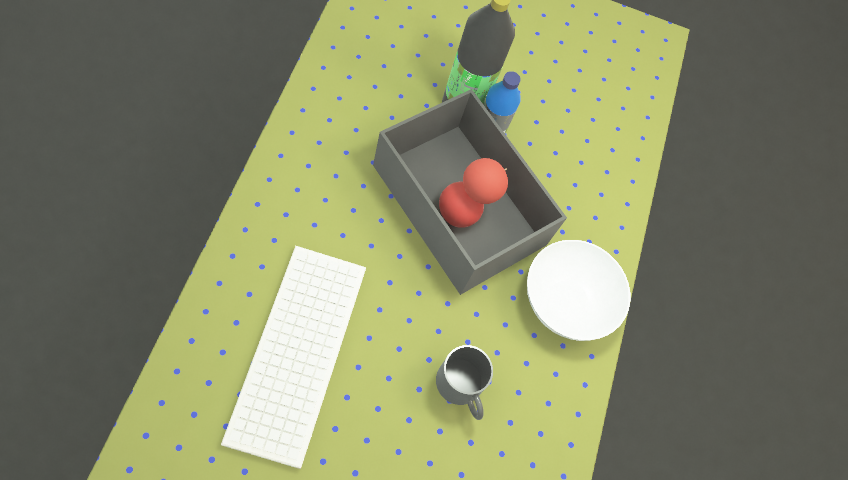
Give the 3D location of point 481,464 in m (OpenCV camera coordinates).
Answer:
(0.094, 0.369, 1.289)

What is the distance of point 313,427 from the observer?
4.129ft

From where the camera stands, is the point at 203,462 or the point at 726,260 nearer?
the point at 203,462

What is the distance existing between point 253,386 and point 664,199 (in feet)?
4.87

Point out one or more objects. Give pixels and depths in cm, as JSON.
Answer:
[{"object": "mug", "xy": [466, 377], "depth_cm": 134.1}, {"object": "bottle", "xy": [481, 51], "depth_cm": 135.8}]

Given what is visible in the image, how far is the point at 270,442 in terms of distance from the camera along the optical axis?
123.5 cm

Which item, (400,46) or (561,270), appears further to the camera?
(400,46)

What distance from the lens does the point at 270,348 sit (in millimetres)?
1296

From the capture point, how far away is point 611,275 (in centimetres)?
142.6

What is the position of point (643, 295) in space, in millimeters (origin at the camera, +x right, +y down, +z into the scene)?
(609, 154, 2178)

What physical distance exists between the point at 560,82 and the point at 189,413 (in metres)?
0.97

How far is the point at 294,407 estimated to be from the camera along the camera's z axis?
1263 mm

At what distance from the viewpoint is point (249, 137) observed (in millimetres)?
2186

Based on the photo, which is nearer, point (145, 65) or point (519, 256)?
point (519, 256)

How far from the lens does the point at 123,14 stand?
2285mm

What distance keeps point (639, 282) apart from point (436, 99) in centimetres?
93.8

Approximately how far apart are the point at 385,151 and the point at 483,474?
0.58m

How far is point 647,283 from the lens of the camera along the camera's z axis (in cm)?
219.5
